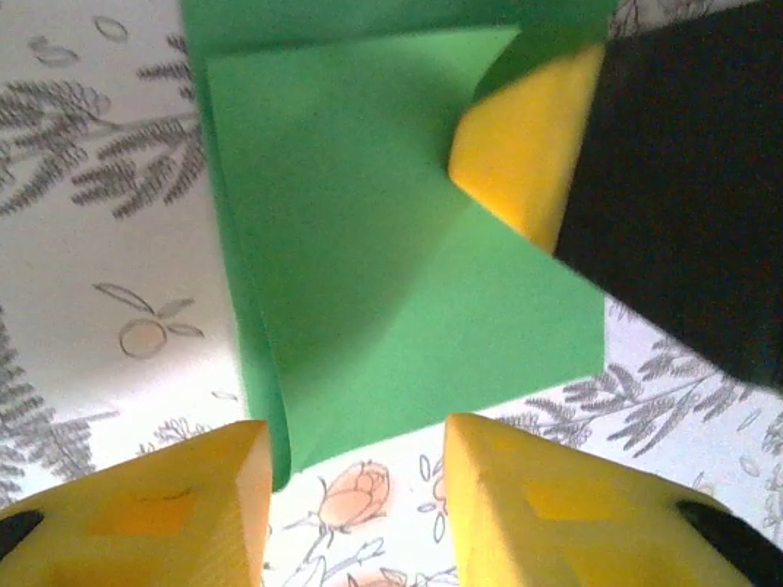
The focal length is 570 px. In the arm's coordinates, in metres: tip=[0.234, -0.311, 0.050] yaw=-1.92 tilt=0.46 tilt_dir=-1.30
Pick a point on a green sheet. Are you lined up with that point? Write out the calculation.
Green sheet: at (357, 293)
Going straight down, the gripper lands at: (299, 368)
Offset right in the image ≈ 0.014 m
Offset up in the image ≈ 0.015 m
Image right, in the arm's axes = (cos(yaw), sin(yaw)) = (cos(-1.92), sin(-1.92)) = (-0.342, -0.940)
Image up, in the arm's axes = (-sin(yaw), cos(yaw)) = (0.940, -0.342)
Move = offset right × image right + offset up × image up = 0.014 × (-0.342, -0.940) + 0.015 × (0.940, -0.342) = (0.009, -0.018) m
Target = tip + move = (0.234, -0.311) + (0.009, -0.018) = (0.243, -0.329) m
Length of the move = √(0.009² + (-0.018)²) = 0.02012 m
Lined up (within 0.02 m)? 0.02012 ≥ 0.02, so no
